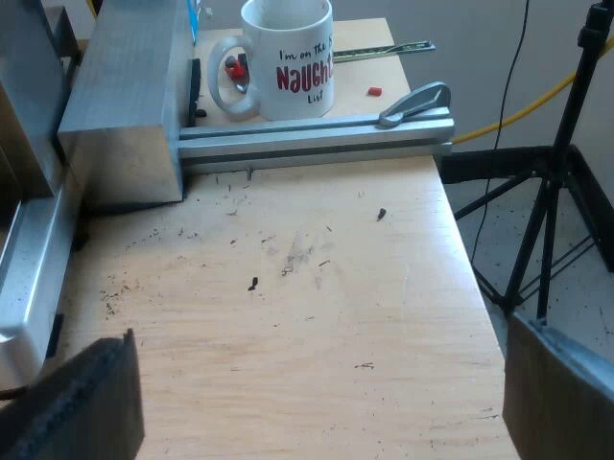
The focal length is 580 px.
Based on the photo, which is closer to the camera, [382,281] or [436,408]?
[436,408]

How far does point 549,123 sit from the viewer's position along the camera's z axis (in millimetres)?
1486

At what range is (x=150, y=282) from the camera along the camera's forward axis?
0.44 meters

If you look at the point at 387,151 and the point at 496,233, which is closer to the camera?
the point at 387,151

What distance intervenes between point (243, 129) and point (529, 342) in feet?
1.45

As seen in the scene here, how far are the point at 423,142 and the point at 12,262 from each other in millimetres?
336

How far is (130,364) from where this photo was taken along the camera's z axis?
0.318ft

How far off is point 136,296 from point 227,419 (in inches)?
4.85

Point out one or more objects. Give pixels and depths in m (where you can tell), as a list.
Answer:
- black tripod (552,193)
- metal rail (316,133): 0.508 m
- white mug (286,59): 0.515 m

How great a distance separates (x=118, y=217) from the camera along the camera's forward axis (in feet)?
1.60

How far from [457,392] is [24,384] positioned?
0.27m

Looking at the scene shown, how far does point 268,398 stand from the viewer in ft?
1.21

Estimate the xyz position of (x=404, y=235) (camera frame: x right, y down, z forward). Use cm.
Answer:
(7.0, -0.4, 45.8)

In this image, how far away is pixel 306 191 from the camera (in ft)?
1.64

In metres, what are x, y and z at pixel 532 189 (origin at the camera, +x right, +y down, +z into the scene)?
(0.604, -0.143, 1.640)

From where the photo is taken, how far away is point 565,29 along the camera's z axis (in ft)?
4.19

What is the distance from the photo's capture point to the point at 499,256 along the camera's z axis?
1.48 metres

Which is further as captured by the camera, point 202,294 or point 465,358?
point 202,294
